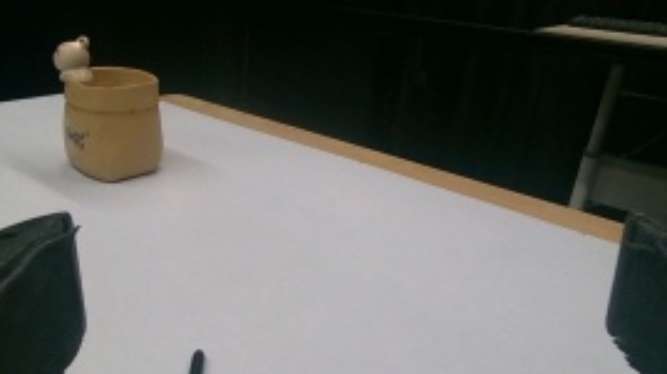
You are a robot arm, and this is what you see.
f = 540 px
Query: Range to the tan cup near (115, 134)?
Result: 16 in
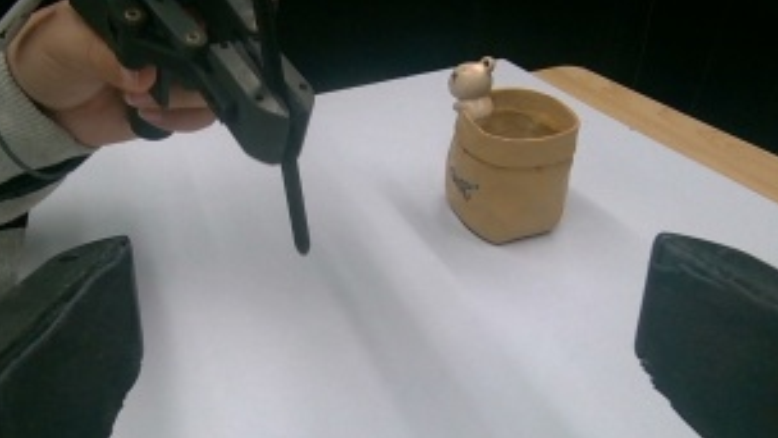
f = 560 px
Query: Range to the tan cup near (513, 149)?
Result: 13 in
